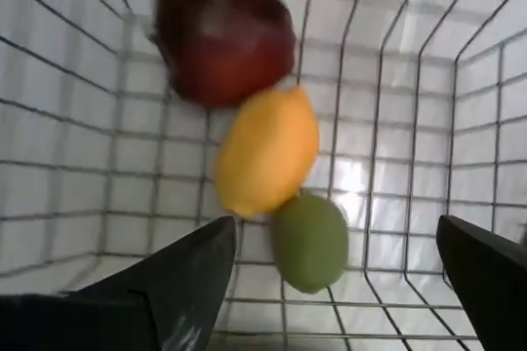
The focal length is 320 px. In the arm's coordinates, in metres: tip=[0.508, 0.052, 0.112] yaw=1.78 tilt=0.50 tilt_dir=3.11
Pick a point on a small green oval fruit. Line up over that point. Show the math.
Small green oval fruit: at (310, 240)
Where the gripper would land: (309, 225)
Gap right in the image ≈ 0.001 m
Gap up in the image ≈ -0.008 m
Image right, in the arm's axes = (cos(yaw), sin(yaw)) = (cos(1.78), sin(1.78)) = (-0.208, 0.978)
Image up, in the arm's axes = (-sin(yaw), cos(yaw)) = (-0.978, -0.208)
Move = gap right · image right + gap up · image up = 0.001 · (-0.208, 0.978) + (-0.008) · (-0.978, -0.208) = (0.008, 0.003) m
Goal = tip + move = (0.508, 0.052) + (0.008, 0.003) = (0.516, 0.055) m
Length of the move = √(0.008² + 0.003²) = 0.009 m
Lined up to begin with (within 0.02 m)? 0.009 < 0.02, so yes
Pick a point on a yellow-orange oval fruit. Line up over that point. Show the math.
Yellow-orange oval fruit: at (267, 147)
Where the gripper would land: (309, 225)
Gap right in the image ≈ -0.024 m
Gap up in the image ≈ 0.040 m
Image right, in the arm's axes = (cos(yaw), sin(yaw)) = (cos(1.78), sin(1.78)) = (-0.208, 0.978)
Image up, in the arm's axes = (-sin(yaw), cos(yaw)) = (-0.978, -0.208)
Move = gap right · image right + gap up · image up = -0.024 · (-0.208, 0.978) + 0.040 · (-0.978, -0.208) = (-0.034, -0.032) m
Goal = tip + move = (0.508, 0.052) + (-0.034, -0.032) = (0.474, 0.020) m
Length of the move = √((-0.034)² + (-0.032)²) = 0.047 m
Lined up to begin with (within 0.02 m)? 0.047 ≥ 0.02, so no
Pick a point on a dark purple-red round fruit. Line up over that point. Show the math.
Dark purple-red round fruit: at (225, 44)
Where the gripper would land: (309, 225)
Gap right in the image ≈ -0.045 m
Gap up in the image ≈ 0.089 m
Image right, in the arm's axes = (cos(yaw), sin(yaw)) = (cos(1.78), sin(1.78)) = (-0.208, 0.978)
Image up, in the arm's axes = (-sin(yaw), cos(yaw)) = (-0.978, -0.208)
Move = gap right · image right + gap up · image up = -0.045 · (-0.208, 0.978) + 0.089 · (-0.978, -0.208) = (-0.078, -0.063) m
Goal = tip + move = (0.508, 0.052) + (-0.078, -0.063) = (0.430, -0.011) m
Length of the move = √((-0.078)² + (-0.063)²) = 0.100 m
Lined up to begin with (within 0.02 m)? 0.100 ≥ 0.02, so no
